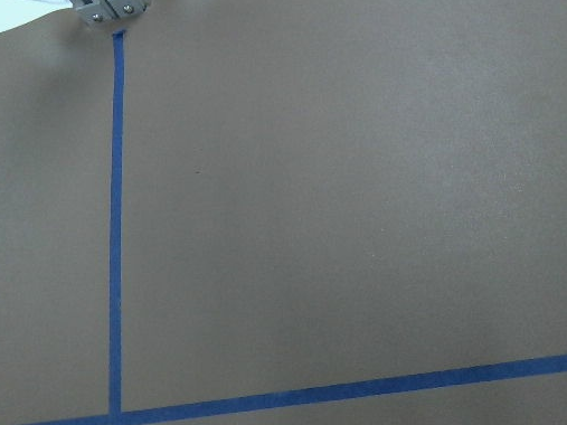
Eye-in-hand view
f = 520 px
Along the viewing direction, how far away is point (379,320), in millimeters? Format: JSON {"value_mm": 351}
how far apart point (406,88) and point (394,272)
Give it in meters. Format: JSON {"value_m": 0.150}
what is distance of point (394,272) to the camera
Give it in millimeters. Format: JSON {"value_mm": 361}
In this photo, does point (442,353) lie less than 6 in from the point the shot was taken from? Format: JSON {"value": false}
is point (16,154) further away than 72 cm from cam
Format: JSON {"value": false}
